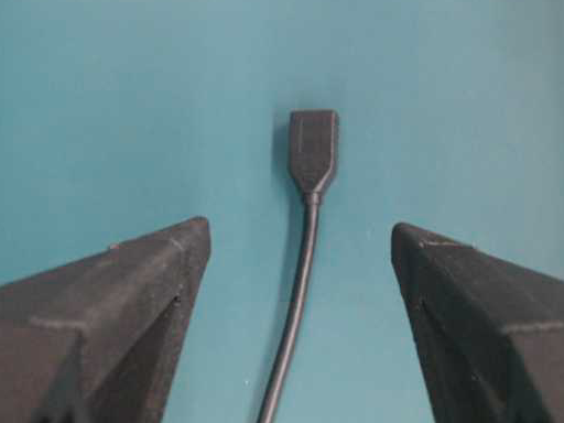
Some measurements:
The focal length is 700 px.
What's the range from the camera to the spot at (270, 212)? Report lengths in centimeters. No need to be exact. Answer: 29 cm
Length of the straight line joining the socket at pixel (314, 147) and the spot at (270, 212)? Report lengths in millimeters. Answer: 34 mm
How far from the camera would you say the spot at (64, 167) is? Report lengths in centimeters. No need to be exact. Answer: 30 cm
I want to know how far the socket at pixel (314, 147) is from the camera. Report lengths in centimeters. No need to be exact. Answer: 27 cm
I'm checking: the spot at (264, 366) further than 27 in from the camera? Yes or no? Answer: No
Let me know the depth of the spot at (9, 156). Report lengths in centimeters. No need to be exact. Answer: 30 cm
